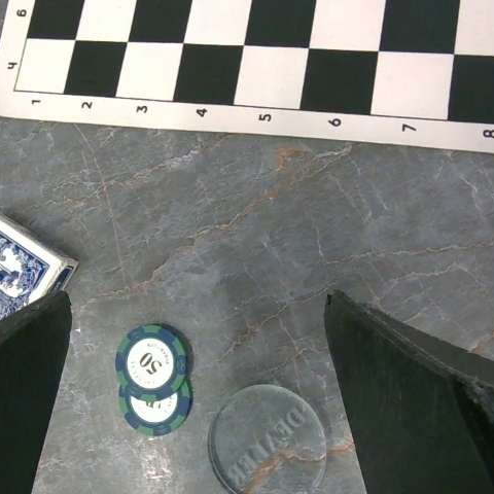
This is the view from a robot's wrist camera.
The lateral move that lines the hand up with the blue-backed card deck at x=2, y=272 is 11.1 cm left.
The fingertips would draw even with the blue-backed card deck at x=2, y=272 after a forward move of 6.6 cm.
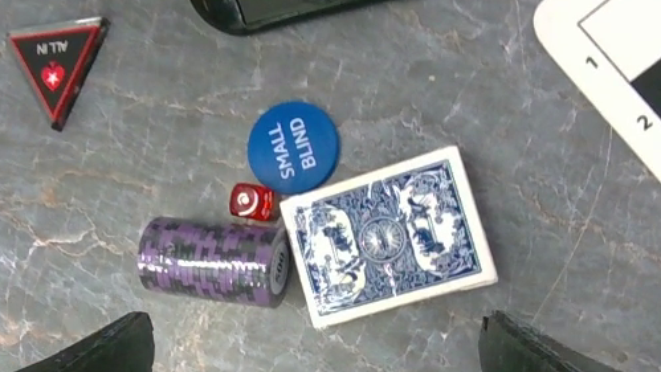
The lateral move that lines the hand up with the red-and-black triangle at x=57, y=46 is 15.0 cm left.
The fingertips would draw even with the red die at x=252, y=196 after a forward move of 12.6 cm.
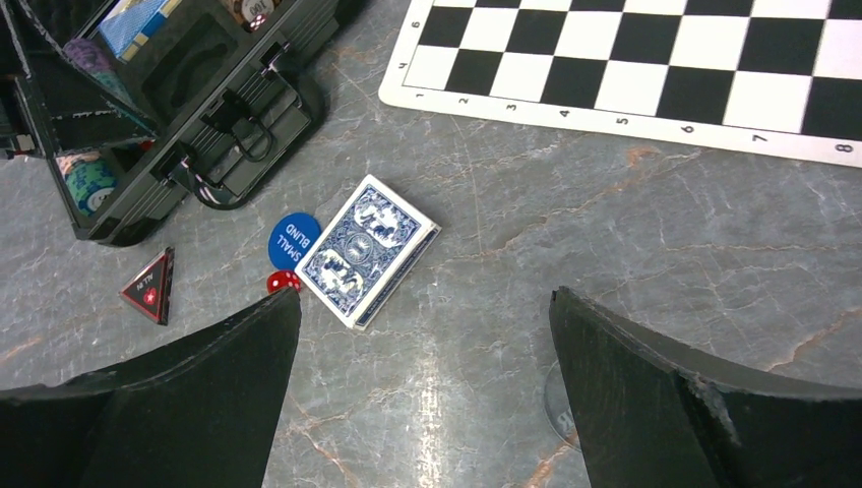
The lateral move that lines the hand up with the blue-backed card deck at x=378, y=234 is 3.3 cm left.
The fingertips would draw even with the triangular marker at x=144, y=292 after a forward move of 12.8 cm.
